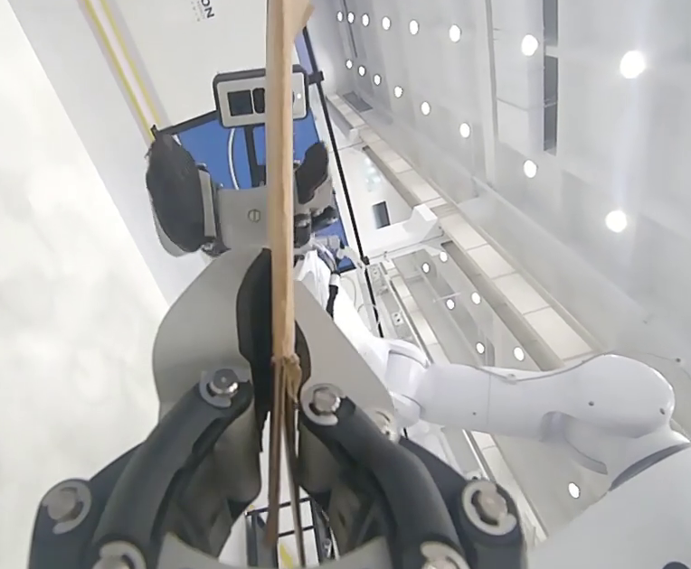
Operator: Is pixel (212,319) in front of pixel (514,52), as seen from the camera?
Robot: yes
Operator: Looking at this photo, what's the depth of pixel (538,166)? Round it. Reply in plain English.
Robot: Somewhere near 5.2 m.
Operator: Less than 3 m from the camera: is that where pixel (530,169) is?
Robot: no
